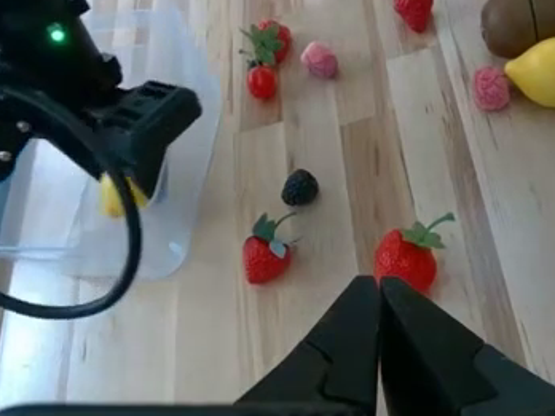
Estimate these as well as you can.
Q1. how far from the dark berry @ (x=299, y=187) are the gripper tips right now
A1. 246 mm

